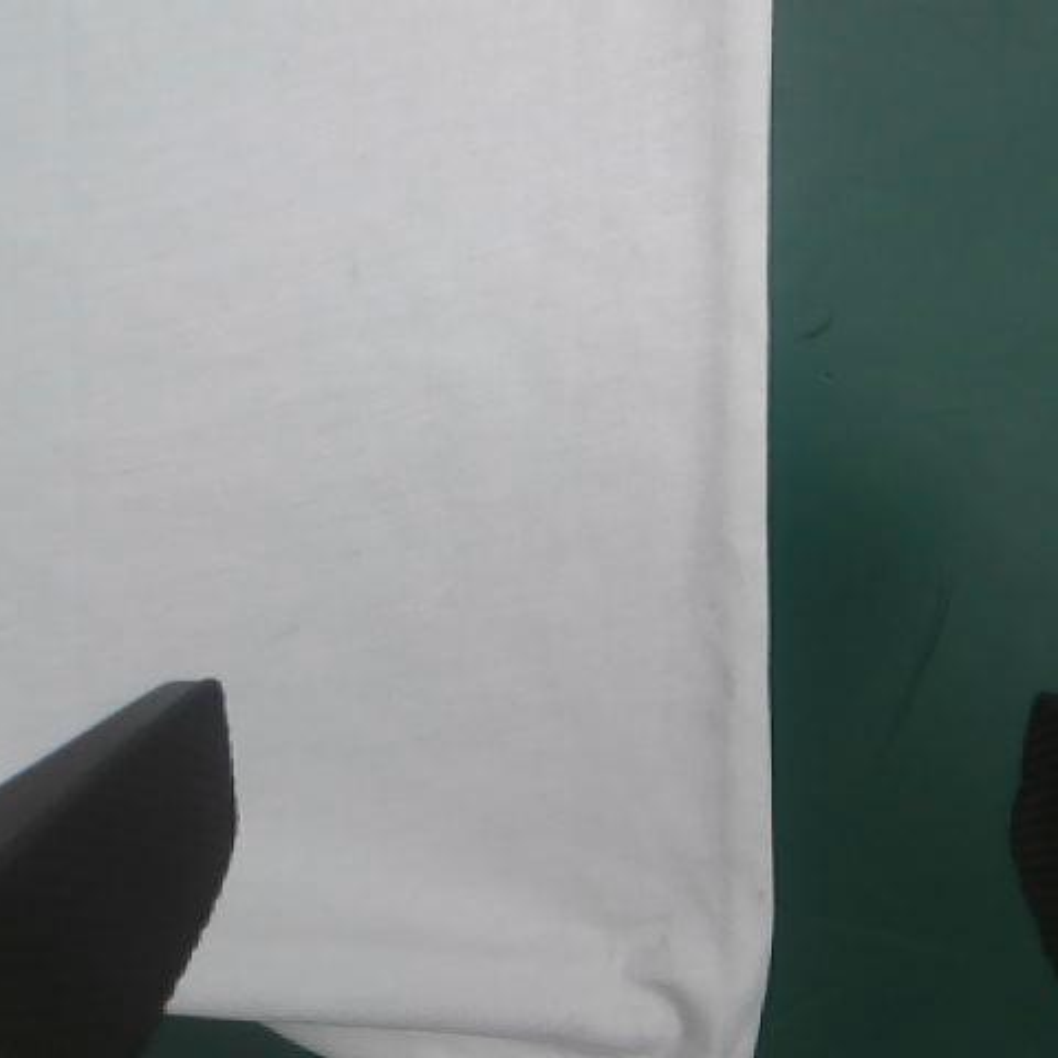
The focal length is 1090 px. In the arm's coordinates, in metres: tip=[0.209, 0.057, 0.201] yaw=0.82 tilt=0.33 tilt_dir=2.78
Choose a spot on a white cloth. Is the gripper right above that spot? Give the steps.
White cloth: pixel (340, 320)
Spot straight below the gripper: (691, 587)
Offset right in the image: about -0.081 m
Offset up in the image: about 0.059 m
Image right, in the arm's axes = (cos(yaw), sin(yaw)) = (cos(0.82), sin(0.82)) = (0.682, 0.731)
Image up, in the arm's axes = (-sin(yaw), cos(yaw)) = (-0.731, 0.682)
Move = offset right * image right + offset up * image up = -0.081 * (0.682, 0.731) + 0.059 * (-0.731, 0.682) = (-0.098, -0.019) m
New position = tip + move = (0.209, 0.057) + (-0.098, -0.019) = (0.111, 0.038) m
Length of the move = sqrt((-0.098)^2 + (-0.019)^2) = 0.100 m
Lined up (within 0.02 m)? 0.100 >= 0.02, so no
